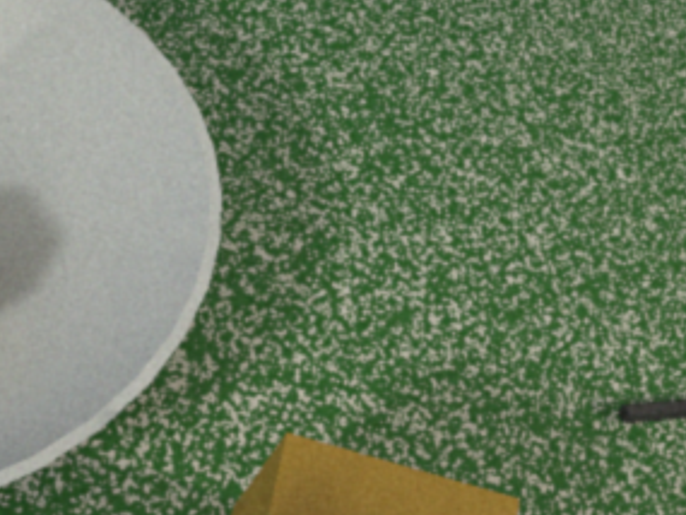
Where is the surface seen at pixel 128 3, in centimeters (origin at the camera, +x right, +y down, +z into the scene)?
(-7.1, -8.5, 31.0)

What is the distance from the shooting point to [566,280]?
30.7 centimetres

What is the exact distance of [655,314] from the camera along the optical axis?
12.28 inches

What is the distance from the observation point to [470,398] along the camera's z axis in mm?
273

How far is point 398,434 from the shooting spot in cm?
26.0

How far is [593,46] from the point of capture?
37.5 centimetres

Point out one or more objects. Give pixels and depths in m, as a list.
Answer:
- bowl (25, 162): 0.263 m

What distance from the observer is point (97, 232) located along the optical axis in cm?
25.3

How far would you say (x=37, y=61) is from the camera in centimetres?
26.5

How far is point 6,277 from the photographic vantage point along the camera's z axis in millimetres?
244
